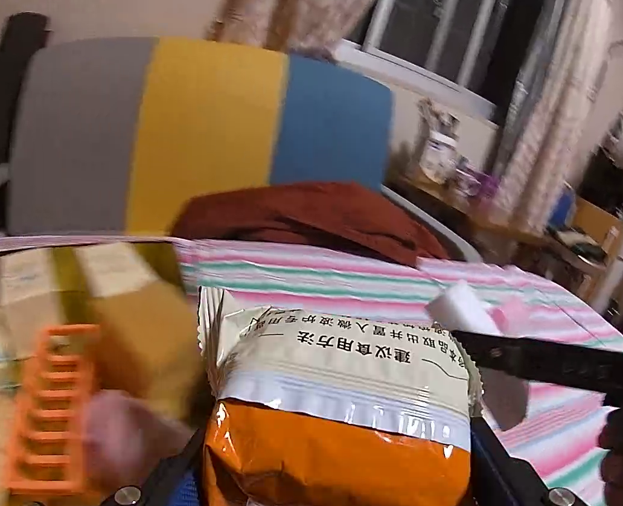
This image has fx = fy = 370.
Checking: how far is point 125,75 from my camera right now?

Seen from the camera, point 125,75 lies at a depth of 0.822 meters.

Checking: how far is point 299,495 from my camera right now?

Seen from the camera, point 299,495 lies at a depth of 0.074 meters.

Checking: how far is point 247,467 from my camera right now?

Seen from the camera, point 247,467 lies at a depth of 0.078 meters.

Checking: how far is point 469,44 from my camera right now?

Seen from the camera, point 469,44 lies at a depth of 1.469 meters.

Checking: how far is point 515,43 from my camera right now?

Seen from the camera, point 515,43 lies at a depth of 1.470 meters.

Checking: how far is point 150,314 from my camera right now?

Seen from the camera, point 150,314 lies at a depth of 0.205 meters.

